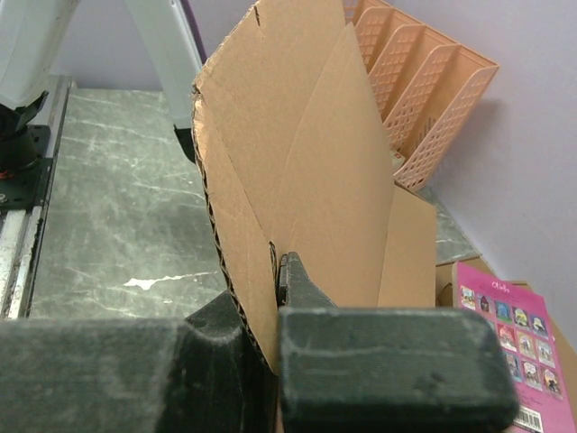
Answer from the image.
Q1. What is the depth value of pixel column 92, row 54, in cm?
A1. 73.9 cm

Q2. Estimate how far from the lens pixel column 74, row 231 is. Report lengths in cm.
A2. 50.4 cm

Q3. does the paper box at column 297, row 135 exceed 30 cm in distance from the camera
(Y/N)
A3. N

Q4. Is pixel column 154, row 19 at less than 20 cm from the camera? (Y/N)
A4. N

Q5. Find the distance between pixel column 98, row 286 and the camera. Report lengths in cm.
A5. 45.6 cm

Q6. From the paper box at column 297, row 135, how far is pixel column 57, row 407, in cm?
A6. 13.6 cm

